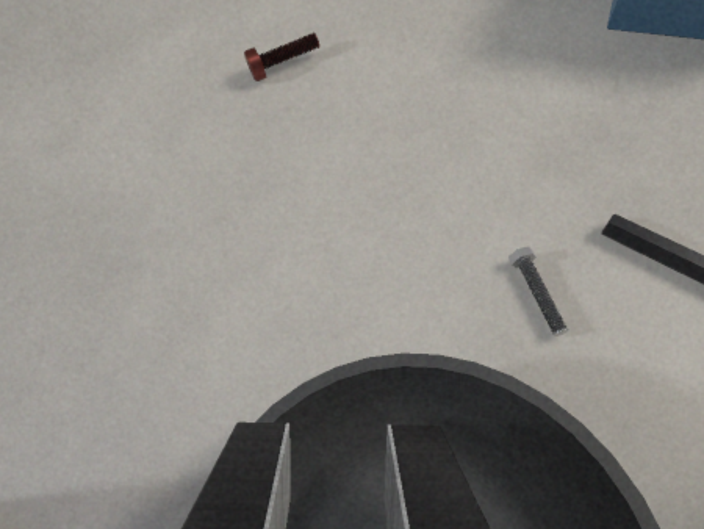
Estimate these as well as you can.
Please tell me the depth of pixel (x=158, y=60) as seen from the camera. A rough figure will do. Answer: That's 8 inches.
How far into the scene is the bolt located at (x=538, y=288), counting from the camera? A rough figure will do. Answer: Roughly 5 inches.
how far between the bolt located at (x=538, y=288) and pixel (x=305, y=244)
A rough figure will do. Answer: I'd say 3 inches.
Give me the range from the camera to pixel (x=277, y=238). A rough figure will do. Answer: Pixel (x=277, y=238) sits about 6 inches away.
